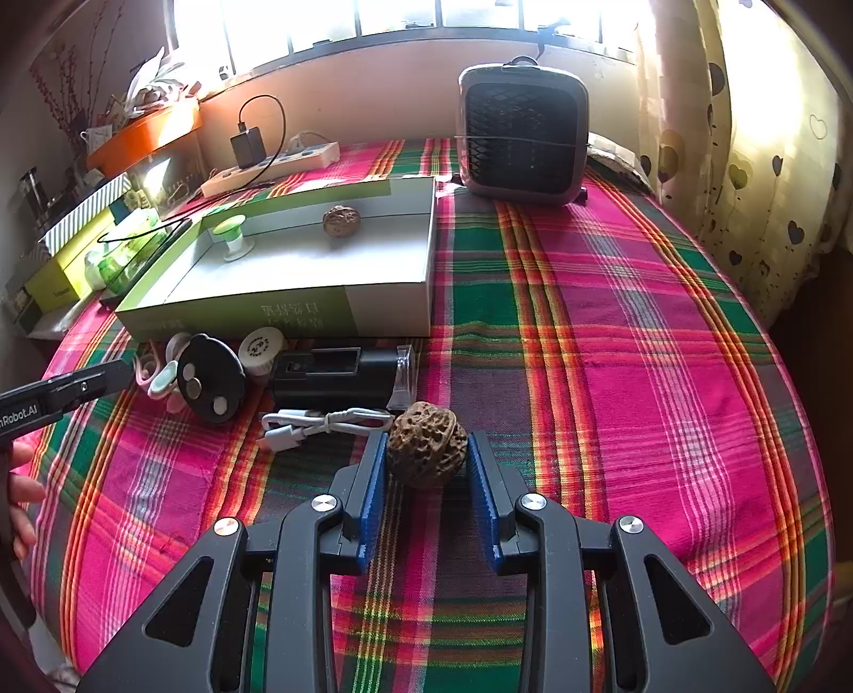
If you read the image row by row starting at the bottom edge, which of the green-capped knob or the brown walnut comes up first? the brown walnut
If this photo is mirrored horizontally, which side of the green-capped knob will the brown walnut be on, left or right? left
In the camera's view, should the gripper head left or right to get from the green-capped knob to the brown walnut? right
